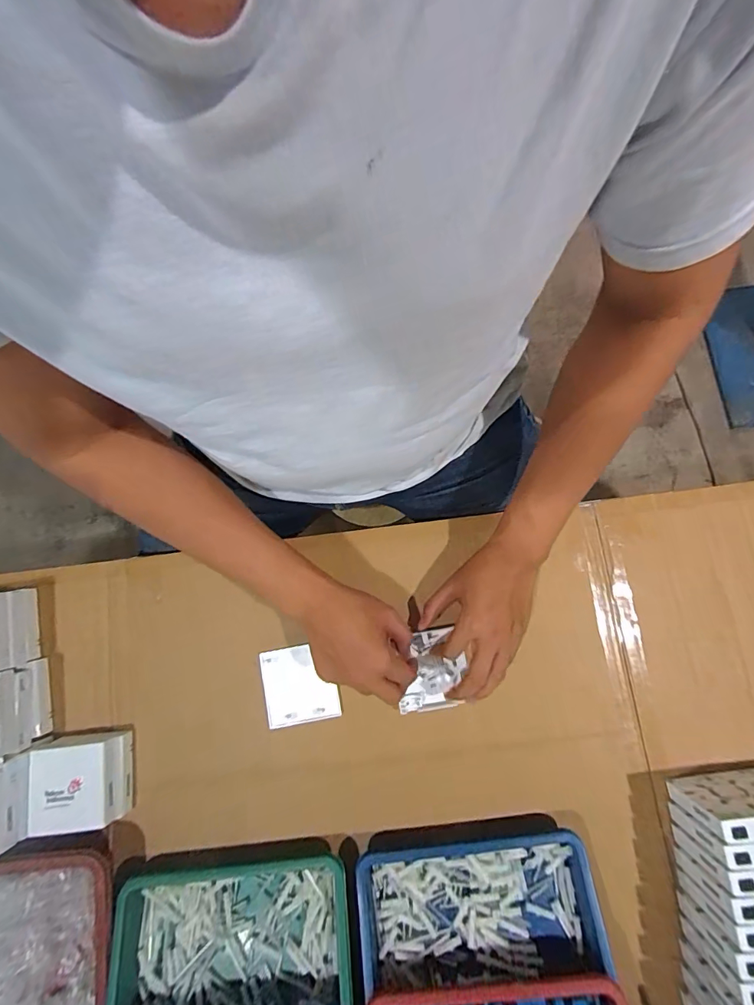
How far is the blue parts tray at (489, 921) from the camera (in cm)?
45.5
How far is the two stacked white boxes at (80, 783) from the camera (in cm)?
48.2
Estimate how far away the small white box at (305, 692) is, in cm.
51.5
